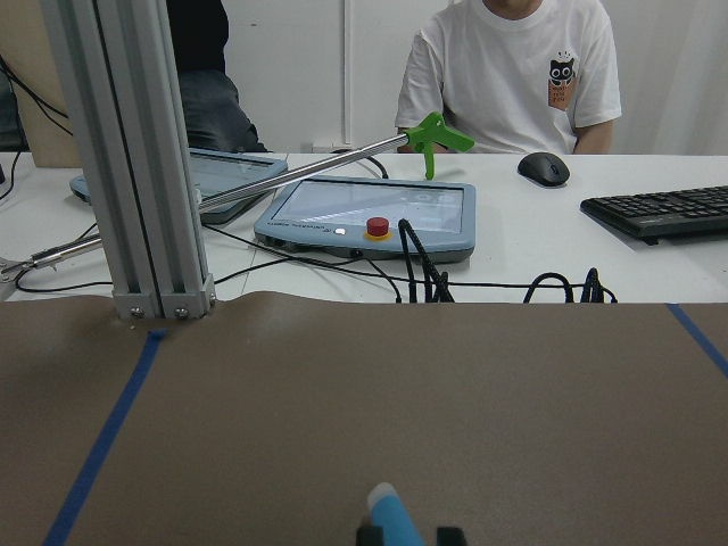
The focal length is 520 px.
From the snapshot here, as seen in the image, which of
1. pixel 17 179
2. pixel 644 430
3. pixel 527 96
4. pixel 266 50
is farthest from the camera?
pixel 266 50

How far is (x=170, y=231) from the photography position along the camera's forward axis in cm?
36.1

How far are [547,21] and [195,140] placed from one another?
2.751ft

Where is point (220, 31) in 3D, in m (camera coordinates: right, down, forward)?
(-0.364, -0.606, 1.323)

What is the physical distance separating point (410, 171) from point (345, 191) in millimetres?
201

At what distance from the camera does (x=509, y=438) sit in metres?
0.31

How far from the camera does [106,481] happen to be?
277 millimetres

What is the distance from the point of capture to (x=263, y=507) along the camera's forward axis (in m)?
0.27

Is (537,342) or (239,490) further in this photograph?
(537,342)

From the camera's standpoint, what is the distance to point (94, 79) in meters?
0.31

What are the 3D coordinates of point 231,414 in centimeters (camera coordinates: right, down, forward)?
(-8.1, 8.7, 31.9)

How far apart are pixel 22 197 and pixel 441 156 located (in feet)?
2.46

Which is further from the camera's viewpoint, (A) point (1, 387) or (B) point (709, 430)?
(A) point (1, 387)

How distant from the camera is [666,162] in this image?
104.2 cm

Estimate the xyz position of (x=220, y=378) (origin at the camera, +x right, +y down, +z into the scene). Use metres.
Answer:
(-0.095, 0.070, 0.345)

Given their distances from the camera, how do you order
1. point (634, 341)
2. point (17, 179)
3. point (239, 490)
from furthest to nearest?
1. point (17, 179)
2. point (634, 341)
3. point (239, 490)

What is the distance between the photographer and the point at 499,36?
1.21 meters

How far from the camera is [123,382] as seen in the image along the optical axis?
1.119ft

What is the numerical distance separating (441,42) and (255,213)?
71.4 centimetres

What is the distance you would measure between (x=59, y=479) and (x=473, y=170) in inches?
33.86

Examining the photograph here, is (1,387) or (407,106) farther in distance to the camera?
(407,106)

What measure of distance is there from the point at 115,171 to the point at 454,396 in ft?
0.85

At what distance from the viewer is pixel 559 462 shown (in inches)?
11.53
